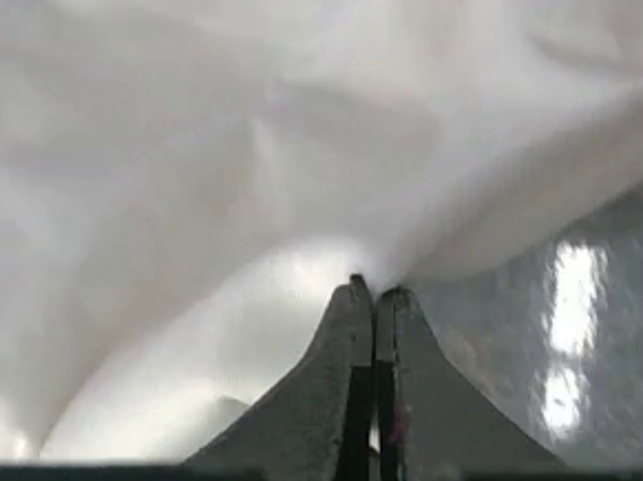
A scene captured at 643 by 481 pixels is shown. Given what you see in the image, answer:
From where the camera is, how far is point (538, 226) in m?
0.238

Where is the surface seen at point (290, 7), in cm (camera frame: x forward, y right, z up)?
(28.4, -1.0, 7.8)

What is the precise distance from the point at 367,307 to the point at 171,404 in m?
0.061

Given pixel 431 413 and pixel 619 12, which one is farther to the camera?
pixel 619 12

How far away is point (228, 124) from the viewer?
27.4 centimetres

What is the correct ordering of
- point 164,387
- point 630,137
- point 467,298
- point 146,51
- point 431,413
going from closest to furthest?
point 431,413, point 164,387, point 630,137, point 146,51, point 467,298

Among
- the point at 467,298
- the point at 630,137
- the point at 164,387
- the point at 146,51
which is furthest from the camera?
the point at 467,298

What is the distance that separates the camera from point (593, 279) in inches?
12.32

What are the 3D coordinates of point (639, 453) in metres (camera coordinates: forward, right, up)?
(0.314, 0.117, -0.078)

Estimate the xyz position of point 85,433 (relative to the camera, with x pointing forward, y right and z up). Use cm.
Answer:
(19.1, -5.0, -4.1)

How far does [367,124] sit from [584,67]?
6.5 centimetres

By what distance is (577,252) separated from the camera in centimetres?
31.5

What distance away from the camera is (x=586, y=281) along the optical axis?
315mm

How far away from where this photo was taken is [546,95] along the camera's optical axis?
23.5 centimetres

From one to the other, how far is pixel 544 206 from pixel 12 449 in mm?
146

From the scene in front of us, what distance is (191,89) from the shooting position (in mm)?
285

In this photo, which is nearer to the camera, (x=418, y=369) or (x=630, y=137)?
(x=418, y=369)

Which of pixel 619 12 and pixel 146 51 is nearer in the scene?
pixel 619 12

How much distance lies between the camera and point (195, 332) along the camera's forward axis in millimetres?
174

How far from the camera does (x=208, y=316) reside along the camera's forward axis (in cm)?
17.3

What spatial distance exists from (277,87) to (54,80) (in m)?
0.072

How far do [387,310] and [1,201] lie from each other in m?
0.149

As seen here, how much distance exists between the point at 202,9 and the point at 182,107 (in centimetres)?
4.0
